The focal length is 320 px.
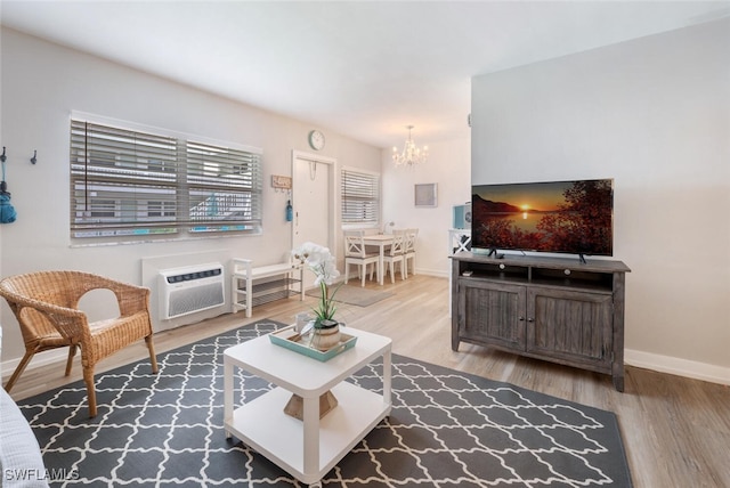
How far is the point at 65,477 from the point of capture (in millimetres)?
1429

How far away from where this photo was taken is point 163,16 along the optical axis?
7.16ft

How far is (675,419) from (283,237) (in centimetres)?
404

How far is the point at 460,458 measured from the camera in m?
1.56

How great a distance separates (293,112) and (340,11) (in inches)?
85.8

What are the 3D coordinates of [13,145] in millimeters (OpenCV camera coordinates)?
(-2544, -713, 2346)

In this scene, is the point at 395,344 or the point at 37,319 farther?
the point at 395,344

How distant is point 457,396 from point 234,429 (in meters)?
1.34

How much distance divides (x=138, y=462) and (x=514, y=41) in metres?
3.53

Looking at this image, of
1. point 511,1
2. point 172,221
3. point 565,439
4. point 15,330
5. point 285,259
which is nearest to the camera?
point 565,439

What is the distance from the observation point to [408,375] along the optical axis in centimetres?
237

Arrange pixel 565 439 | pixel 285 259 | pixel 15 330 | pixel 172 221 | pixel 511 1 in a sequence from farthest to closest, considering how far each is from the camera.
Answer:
pixel 285 259
pixel 172 221
pixel 15 330
pixel 511 1
pixel 565 439

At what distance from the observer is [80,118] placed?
104 inches

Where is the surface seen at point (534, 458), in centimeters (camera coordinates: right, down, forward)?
(81, 103, 156)

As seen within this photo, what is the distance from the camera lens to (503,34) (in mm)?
2393

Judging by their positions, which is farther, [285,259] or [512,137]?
[285,259]

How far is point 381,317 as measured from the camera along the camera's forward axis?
3.66 m

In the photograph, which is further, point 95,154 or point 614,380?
point 95,154

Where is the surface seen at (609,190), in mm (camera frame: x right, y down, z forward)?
(1719, -373, 2279)

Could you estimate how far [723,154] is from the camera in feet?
7.39

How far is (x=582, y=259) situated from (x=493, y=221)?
686 millimetres

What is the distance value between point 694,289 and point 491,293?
1411mm

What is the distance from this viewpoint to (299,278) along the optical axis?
4.64 metres
